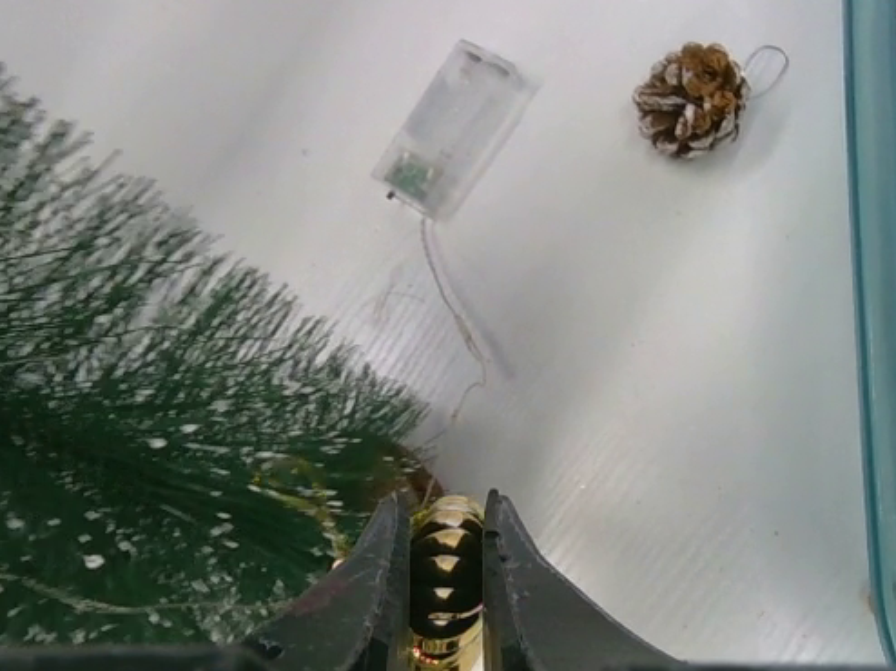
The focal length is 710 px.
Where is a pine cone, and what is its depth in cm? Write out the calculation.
Pixel: (691, 102)
Edges: (670, 55), (713, 147)
Size in the image = sqrt((713 - 670)^2 + (147 - 55)^2) = 102 px
Actual size ≈ 3.9 cm
Distance = focal length * actual size / size in the image = 710 * 3.9 / 102 = 27.1 cm
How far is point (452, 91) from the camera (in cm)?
33.6
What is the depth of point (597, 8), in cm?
32.6
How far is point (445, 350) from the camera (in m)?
0.324
